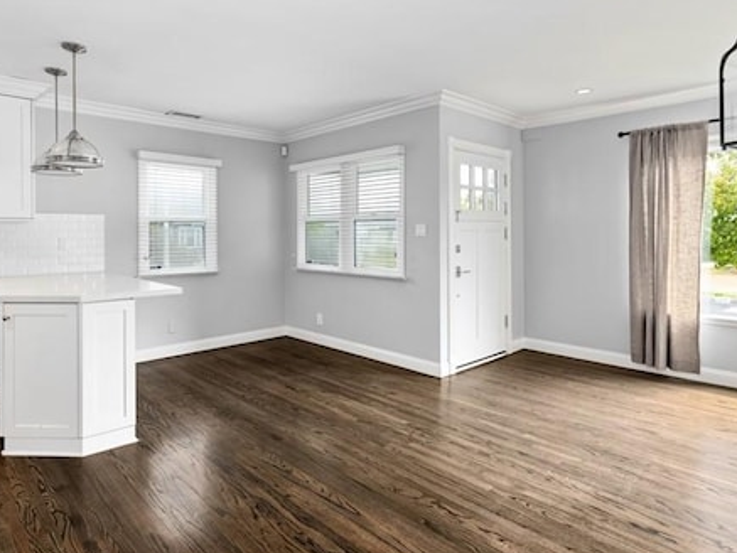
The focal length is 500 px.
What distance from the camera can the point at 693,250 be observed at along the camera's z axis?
4.55m

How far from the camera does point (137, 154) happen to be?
5.05 meters

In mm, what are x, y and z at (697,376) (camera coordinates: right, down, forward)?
(2981, 905, 4697)

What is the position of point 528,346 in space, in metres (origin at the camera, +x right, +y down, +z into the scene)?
(1.83, 0.80, 5.86)

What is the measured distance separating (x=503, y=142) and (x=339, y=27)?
288 cm

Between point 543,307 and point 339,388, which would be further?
point 543,307

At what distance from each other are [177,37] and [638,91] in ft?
12.9

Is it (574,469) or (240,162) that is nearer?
(574,469)

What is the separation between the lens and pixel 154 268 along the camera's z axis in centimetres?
527

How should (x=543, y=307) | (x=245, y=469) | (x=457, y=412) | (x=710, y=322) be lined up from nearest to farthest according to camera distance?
1. (x=245, y=469)
2. (x=457, y=412)
3. (x=710, y=322)
4. (x=543, y=307)

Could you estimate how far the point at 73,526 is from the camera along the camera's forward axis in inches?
91.2

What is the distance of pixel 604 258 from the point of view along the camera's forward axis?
5.16 m

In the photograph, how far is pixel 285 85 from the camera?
425cm

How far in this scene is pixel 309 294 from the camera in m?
6.13

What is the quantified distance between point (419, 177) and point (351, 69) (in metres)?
1.29

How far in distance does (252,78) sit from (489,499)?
11.5ft

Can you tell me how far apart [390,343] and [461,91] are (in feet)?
8.33

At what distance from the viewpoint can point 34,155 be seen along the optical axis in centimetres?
438

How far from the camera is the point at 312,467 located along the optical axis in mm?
2945

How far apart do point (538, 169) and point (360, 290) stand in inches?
94.8

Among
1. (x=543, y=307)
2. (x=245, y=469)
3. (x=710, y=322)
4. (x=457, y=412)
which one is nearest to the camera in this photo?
(x=245, y=469)

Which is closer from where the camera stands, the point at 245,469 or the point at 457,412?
the point at 245,469

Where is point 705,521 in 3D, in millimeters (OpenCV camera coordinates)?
(1582, 1150, 2455)
